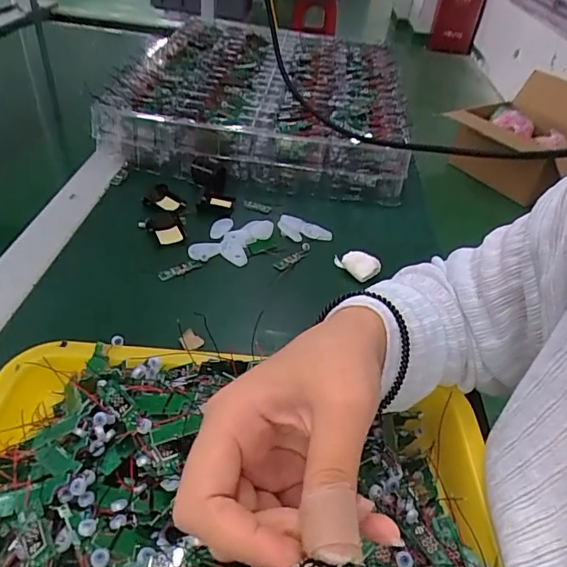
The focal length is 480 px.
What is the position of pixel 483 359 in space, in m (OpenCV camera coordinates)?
(0.134, 0.051, 0.321)

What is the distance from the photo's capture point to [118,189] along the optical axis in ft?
1.897

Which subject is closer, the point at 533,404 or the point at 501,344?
the point at 533,404

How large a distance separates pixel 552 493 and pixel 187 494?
7.70 inches

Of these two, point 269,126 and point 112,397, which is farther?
point 269,126

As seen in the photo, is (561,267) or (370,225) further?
(370,225)

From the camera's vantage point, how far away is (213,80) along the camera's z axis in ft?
2.394

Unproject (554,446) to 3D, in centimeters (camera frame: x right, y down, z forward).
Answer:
(14.1, 8.5, 24.9)

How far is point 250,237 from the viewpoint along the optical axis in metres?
0.522

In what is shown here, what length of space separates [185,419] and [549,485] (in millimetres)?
193

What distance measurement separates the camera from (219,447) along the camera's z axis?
159mm

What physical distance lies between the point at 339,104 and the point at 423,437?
20.32 inches

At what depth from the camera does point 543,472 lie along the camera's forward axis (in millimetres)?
250

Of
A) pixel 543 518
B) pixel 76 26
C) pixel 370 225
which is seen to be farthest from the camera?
pixel 76 26

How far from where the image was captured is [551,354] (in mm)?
258

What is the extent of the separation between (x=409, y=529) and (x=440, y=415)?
11.1 centimetres

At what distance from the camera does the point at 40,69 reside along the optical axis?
45.19 inches

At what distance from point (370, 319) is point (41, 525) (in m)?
0.190

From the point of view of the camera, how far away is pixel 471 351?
32.8 centimetres

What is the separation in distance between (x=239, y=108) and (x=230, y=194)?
15.3 centimetres

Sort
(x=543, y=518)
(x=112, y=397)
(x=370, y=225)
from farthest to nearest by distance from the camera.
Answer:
(x=370, y=225)
(x=112, y=397)
(x=543, y=518)

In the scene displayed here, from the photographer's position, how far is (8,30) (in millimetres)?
1181

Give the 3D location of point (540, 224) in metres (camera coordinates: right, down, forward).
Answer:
(0.146, -0.034, 0.272)
